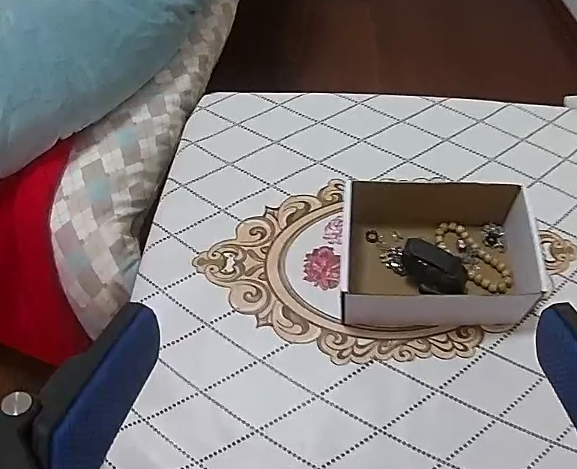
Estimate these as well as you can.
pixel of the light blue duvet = <27, 22>
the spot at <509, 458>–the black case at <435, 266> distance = 19 centimeters
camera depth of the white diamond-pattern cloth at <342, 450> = 36 centimeters
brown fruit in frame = N
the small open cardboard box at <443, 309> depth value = 38 centimeters
